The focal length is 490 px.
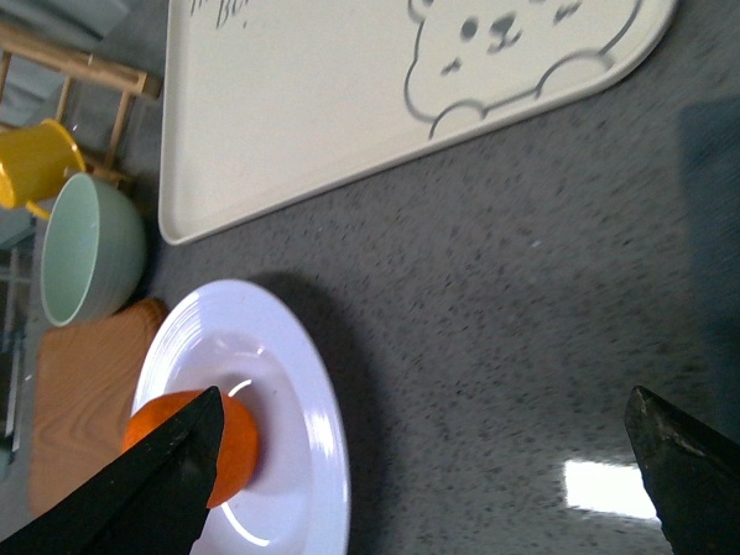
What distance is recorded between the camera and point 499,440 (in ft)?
0.661

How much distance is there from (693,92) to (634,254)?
60 millimetres

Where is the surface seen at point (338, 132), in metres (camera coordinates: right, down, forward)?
(-0.018, -0.084, 0.290)

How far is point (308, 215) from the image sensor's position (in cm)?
30.0

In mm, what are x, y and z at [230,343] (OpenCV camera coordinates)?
(-89, 42, 315)

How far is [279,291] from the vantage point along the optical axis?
1.013 feet

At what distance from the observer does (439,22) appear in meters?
0.252

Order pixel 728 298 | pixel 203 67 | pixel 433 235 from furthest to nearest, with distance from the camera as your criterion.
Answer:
1. pixel 203 67
2. pixel 433 235
3. pixel 728 298

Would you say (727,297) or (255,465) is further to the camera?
(255,465)

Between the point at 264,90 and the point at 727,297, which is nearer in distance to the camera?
the point at 727,297

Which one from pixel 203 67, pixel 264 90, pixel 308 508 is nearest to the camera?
pixel 308 508

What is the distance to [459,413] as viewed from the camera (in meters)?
0.215

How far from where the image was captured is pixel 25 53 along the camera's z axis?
457 mm

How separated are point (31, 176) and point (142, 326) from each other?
0.654ft

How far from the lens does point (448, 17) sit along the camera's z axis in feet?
0.816

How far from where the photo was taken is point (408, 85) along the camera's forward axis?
0.851 ft

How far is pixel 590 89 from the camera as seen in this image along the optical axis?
0.619ft

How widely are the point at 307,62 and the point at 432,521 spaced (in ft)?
0.908

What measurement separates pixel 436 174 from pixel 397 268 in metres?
0.050

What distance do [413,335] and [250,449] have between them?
0.127m

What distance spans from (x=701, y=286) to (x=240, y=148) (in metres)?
0.298

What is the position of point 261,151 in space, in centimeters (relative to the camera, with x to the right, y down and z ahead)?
(-7.4, -8.6, 34.0)

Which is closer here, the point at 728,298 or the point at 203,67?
the point at 728,298
